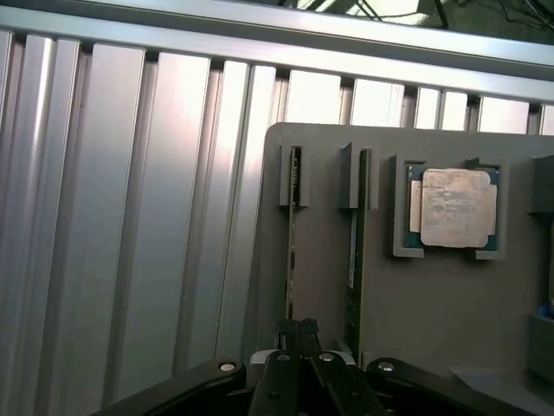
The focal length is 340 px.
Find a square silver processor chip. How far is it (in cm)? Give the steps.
Location: (459, 197)
Edges: (458, 169), (458, 247)
Apparent size = 247 - 169 = 78 px
Real size: about 4.3 cm
Distance from the camera = focal length * real size / apparent size = 340 * 4.3 / 78 = 18.7 cm
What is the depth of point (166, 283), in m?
0.204
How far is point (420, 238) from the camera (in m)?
0.189
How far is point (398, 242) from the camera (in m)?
0.191
